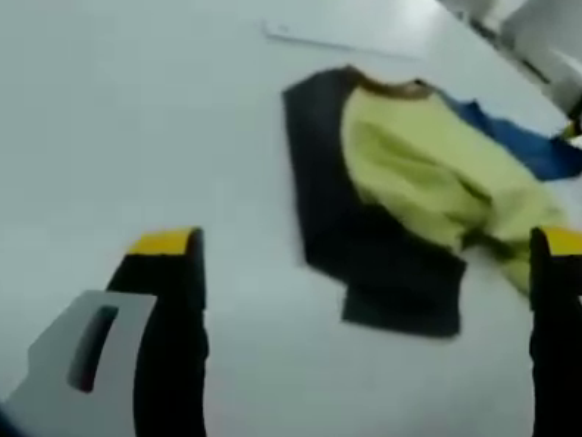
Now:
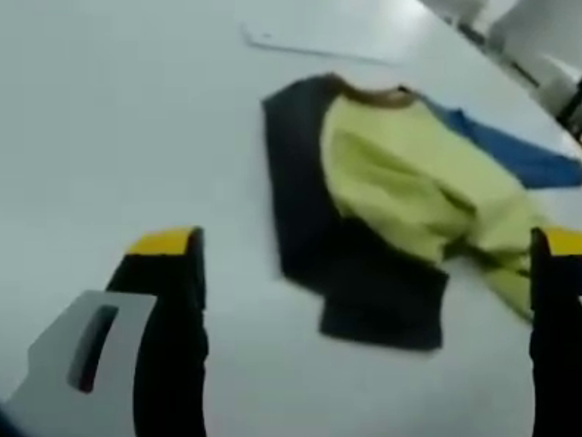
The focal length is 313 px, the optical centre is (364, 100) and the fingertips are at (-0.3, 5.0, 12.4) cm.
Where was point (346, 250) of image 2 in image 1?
[368, 237]
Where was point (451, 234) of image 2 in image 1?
[469, 223]
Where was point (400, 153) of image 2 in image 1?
[418, 144]
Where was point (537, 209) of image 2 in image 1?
[550, 201]
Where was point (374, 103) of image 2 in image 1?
[391, 95]
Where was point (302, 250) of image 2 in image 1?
[324, 238]
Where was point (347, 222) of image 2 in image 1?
[369, 210]
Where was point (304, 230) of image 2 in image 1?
[327, 217]
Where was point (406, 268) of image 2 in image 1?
[426, 255]
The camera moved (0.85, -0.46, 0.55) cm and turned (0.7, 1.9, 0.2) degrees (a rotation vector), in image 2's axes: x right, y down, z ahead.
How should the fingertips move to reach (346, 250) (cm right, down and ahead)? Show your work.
Same point in image 1: (368, 237)
Lens distortion: too large to triangulate
Depth by eye ≈ 19.7 cm
Right of the camera ≈ -1.3 cm
Down from the camera ≈ 10.3 cm
Offset = (right, down, depth) − fingertips = (-1.3, 10.3, 19.7) − (-0.3, 5.0, 12.4) = (-1.0, 5.3, 7.3) cm
Between the fingers? no
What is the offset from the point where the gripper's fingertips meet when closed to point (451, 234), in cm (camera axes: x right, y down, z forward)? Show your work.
Same point in image 1: (469, 223)
Lens distortion: too large to triangulate
Depth by eye ≈ 22.3 cm
Right of the camera ≈ 6.8 cm
Down from the camera ≈ 10.6 cm
Offset = (right, down, depth) − fingertips = (6.8, 10.6, 22.3) − (-0.3, 5.0, 12.4) = (7.1, 5.6, 9.9) cm
Between the fingers? no
